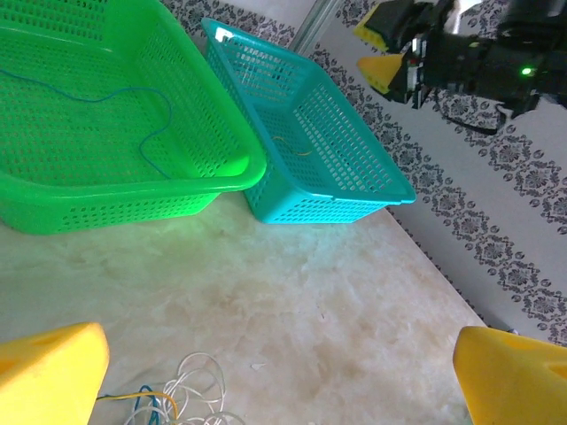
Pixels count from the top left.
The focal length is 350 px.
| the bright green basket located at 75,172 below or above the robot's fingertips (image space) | above |
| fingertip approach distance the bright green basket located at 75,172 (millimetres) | 260 |
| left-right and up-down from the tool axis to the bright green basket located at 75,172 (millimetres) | left: 206, down: 41 |
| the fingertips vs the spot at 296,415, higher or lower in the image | higher |
